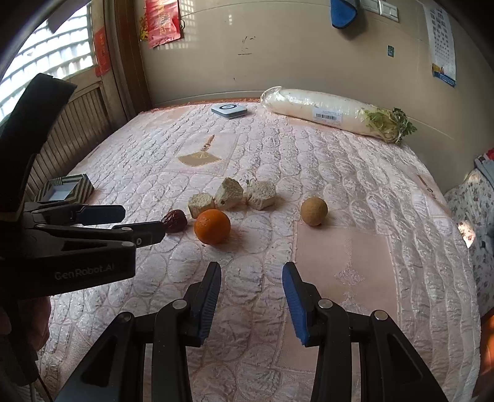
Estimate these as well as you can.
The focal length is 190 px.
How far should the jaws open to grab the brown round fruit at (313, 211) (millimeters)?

26 millimeters

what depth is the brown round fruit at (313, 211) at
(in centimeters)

16.7 centimeters

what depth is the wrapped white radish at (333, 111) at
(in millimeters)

296 millimeters

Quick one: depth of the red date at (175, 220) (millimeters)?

178 millimeters

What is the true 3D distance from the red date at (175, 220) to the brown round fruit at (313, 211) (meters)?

0.131 meters

